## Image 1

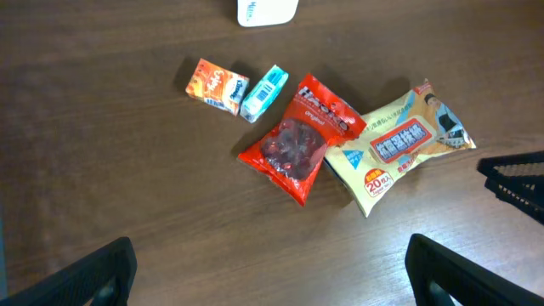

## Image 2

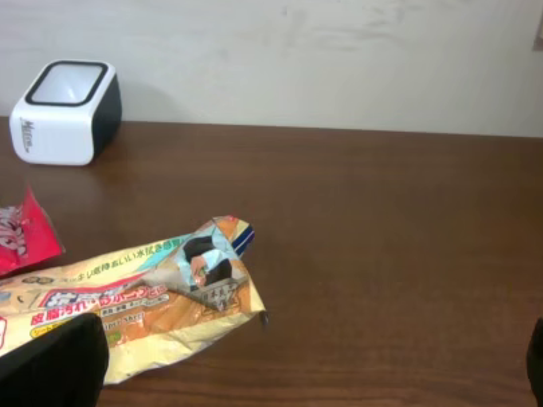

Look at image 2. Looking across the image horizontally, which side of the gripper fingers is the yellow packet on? left
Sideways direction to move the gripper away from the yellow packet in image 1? left
